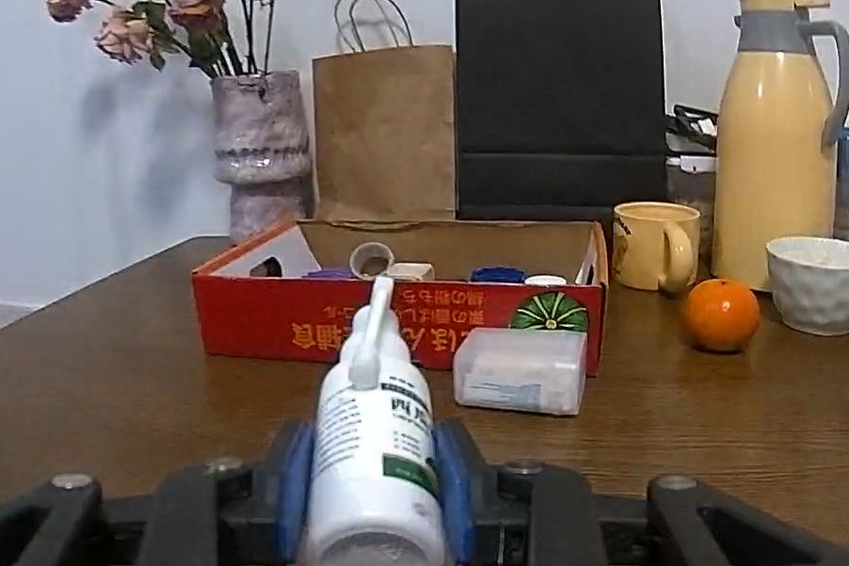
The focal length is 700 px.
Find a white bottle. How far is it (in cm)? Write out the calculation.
Position in the image: (371, 458)
Edges: (314, 447), (432, 434)
Apparent span = √((432 − 314)² + (447 − 434)²) = 119 px
Real span ≈ 2.3 cm
Depth = focal length × real span ÷ apparent span = 700 × 2.3 ÷ 119 = 13.5 cm
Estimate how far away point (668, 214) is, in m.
0.73
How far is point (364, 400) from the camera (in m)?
0.14
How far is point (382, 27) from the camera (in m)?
0.94
